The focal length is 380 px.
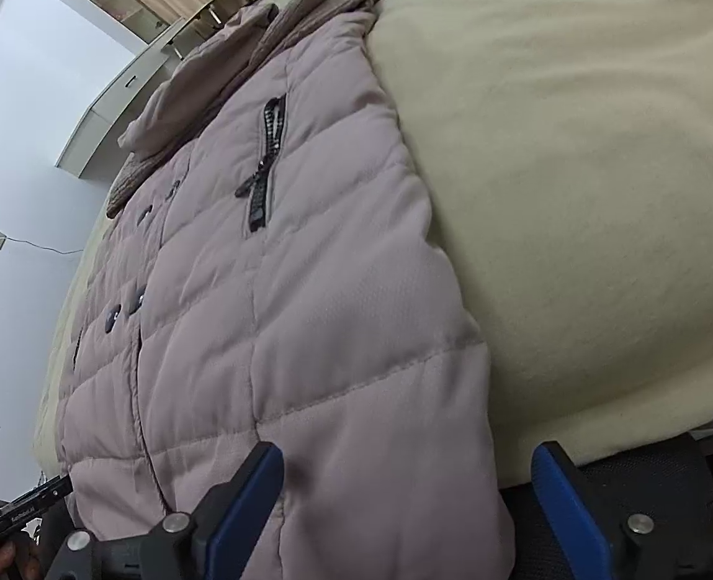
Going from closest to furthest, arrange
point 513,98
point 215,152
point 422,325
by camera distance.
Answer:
point 422,325
point 513,98
point 215,152

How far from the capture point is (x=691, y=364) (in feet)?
0.298

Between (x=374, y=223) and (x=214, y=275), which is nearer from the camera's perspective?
(x=374, y=223)

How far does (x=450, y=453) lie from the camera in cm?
9.6

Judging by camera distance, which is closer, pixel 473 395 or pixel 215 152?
pixel 473 395

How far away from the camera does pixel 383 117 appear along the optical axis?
17.7 centimetres

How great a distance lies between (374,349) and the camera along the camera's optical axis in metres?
0.116

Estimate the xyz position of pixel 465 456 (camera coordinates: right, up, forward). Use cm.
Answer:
(2.9, -4.5, 9.4)

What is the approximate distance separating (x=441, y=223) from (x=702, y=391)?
0.385 feet

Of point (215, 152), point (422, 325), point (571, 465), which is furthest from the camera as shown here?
point (215, 152)

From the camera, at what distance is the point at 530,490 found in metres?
0.116

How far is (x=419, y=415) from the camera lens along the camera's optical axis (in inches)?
4.06

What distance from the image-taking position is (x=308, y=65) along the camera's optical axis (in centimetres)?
25.5

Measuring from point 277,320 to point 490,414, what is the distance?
0.087 meters

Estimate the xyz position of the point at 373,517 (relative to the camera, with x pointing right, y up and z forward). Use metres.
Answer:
(0.004, -0.069, 0.101)

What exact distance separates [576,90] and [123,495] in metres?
0.366

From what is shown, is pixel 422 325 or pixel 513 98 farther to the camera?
pixel 513 98

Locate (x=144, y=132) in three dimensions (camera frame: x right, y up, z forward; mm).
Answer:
(-272, 205, 403)

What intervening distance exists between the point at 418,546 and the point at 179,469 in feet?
0.465

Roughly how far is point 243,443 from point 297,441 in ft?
0.108

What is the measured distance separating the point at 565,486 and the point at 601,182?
0.099 m

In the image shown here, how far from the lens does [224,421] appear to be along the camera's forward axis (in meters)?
0.152

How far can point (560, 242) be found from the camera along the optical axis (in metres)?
0.112
